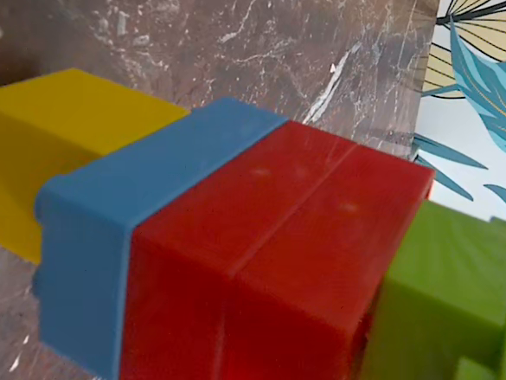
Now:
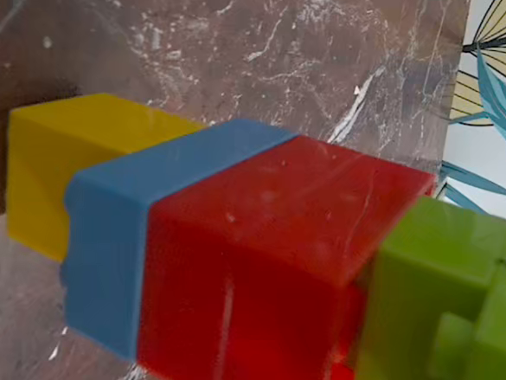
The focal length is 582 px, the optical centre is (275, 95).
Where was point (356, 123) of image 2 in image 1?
[332, 101]
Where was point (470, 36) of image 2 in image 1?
[443, 9]
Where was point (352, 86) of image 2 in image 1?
[328, 64]
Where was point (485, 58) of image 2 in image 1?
[458, 30]
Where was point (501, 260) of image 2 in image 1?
out of view
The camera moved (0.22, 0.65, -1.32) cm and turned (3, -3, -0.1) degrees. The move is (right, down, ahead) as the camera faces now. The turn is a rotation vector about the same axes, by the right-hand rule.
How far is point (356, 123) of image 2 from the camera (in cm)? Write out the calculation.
Same point in image 1: (332, 101)
Lens distortion: small
Corrected for the turn = (332, 101) rotated by (-3, 3, 0.1) degrees = (363, 132)
Parallax in y = 132 - 123 = 9 px, too small to triangulate
Depth by eye ≈ 40.3 cm
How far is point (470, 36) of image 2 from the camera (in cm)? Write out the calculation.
Same point in image 1: (443, 9)
Lens distortion: small
Corrected for the turn = (443, 9) rotated by (-3, 3, 0.1) degrees = (475, 39)
Parallax in x = 475 - 470 = 5 px, too small to triangulate
Depth by eye ≈ 73.9 cm
